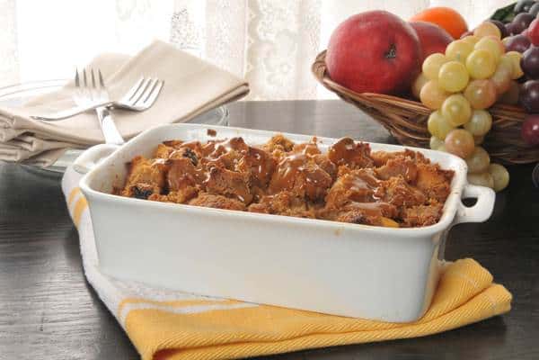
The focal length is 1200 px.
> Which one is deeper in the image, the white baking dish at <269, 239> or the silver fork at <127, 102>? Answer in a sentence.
Of the silver fork at <127, 102> and the white baking dish at <269, 239>, the one farther from the camera is the silver fork.
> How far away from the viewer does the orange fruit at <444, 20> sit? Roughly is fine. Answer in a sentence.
The image puts the orange fruit at <444, 20> at a depth of 1090 mm.
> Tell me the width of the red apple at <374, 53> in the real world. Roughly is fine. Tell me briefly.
The red apple at <374, 53> is roughly 79 mm across.
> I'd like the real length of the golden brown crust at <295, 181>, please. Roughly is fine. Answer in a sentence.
The actual length of the golden brown crust at <295, 181> is close to 214 mm.
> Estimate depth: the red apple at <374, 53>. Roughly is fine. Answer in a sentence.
The red apple at <374, 53> has a depth from the camera of 1003 mm.
